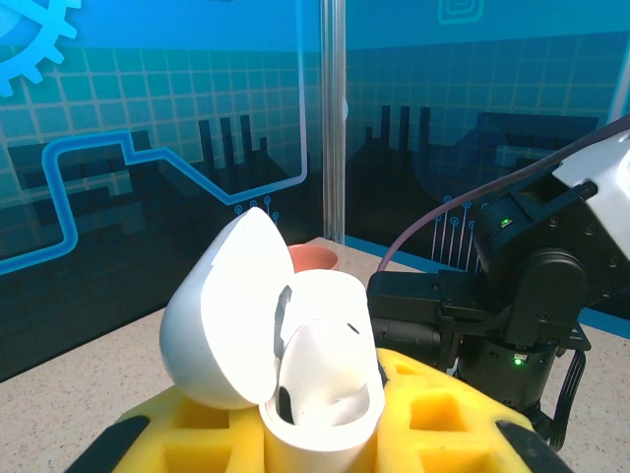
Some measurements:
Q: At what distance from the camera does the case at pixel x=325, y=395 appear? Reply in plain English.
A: I'd estimate 6.1 cm.
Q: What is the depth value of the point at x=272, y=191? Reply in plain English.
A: 78.8 cm.
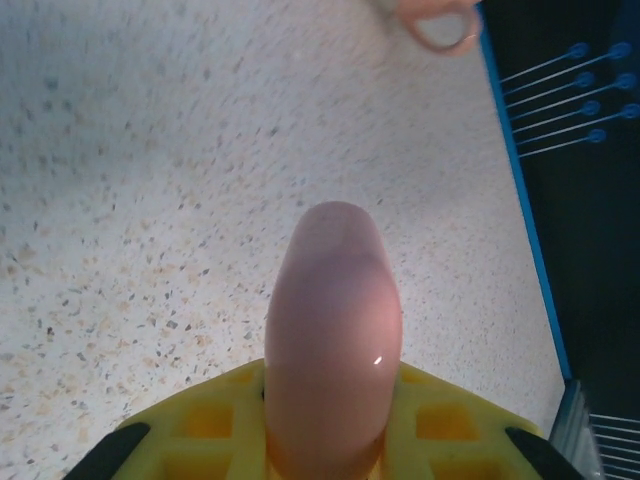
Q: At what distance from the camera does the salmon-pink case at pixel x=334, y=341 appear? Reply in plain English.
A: I'd estimate 5.3 cm.
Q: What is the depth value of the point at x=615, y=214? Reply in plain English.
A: 51.3 cm.
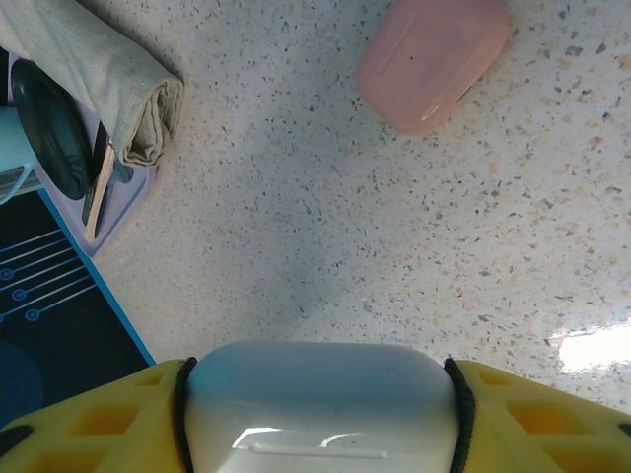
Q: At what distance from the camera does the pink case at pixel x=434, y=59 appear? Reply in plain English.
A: I'd estimate 14.3 cm.
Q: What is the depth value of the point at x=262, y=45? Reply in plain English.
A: 21.5 cm.
